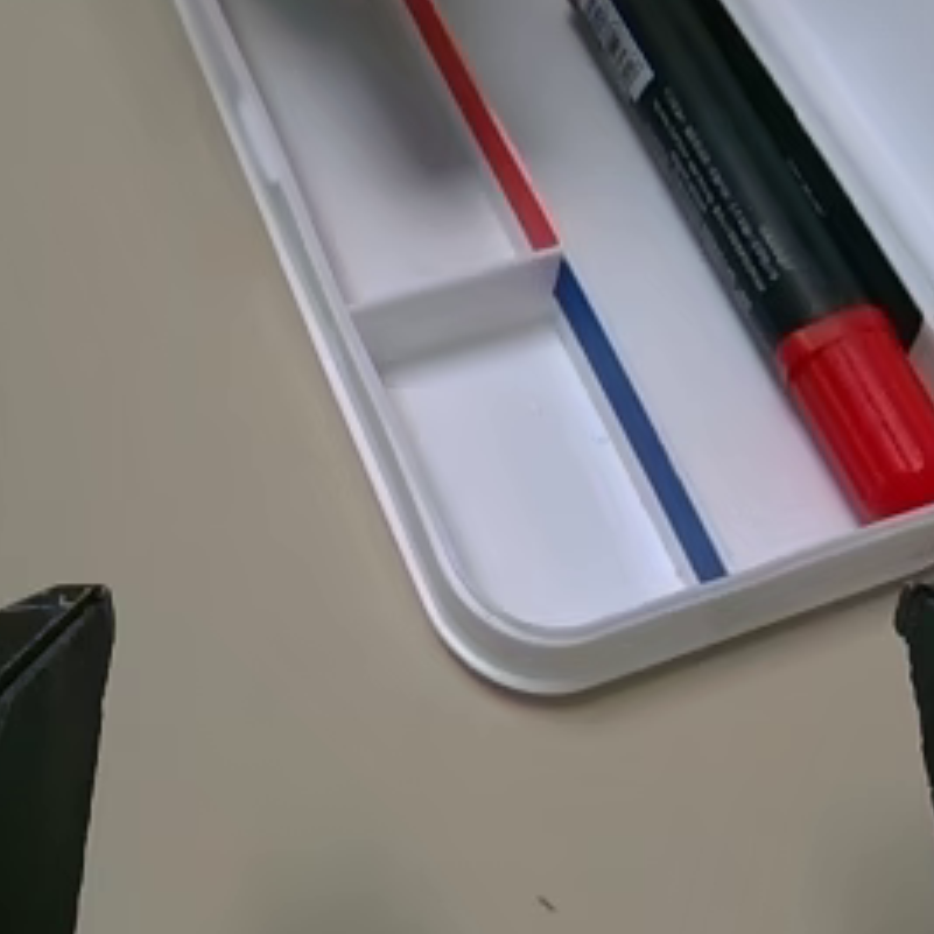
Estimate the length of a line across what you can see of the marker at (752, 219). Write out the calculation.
Actual size ≈ 1.6 cm
Edge pixels: (705, 248), (801, 190)
Apparent size = √((801 − 705)² + (248 − 190)²) = 112 px
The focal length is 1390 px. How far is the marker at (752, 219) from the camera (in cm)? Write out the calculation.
Distance = focal length × actual size ÷ apparent size = 1390 × 1.6 ÷ 112 = 19.9 cm
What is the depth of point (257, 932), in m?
0.177
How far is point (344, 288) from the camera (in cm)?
21.9
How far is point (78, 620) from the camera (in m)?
0.113
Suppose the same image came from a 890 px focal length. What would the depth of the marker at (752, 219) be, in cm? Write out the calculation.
Distance = focal length × actual size ÷ apparent size = 890 × 1.6 ÷ 112 = 12.7 cm
